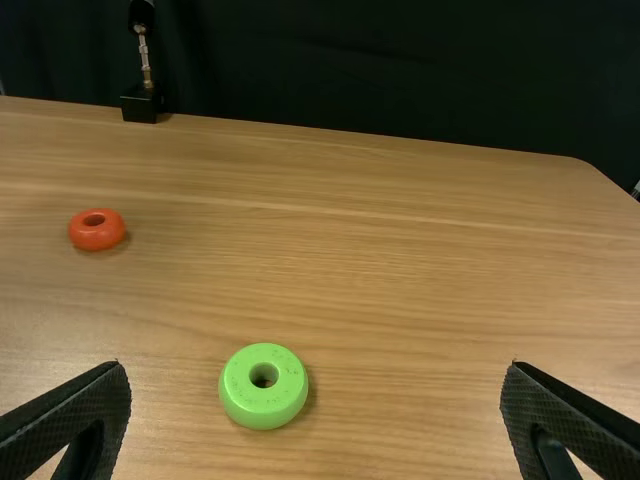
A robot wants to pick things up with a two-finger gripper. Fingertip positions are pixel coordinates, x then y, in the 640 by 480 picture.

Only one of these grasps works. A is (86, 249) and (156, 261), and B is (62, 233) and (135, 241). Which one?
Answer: B

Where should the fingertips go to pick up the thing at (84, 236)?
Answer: [[57, 244], [138, 227]]

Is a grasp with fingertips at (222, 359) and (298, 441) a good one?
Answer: Yes

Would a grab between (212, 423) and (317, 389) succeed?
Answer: Yes

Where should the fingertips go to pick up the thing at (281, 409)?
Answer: [[201, 391], [323, 394]]

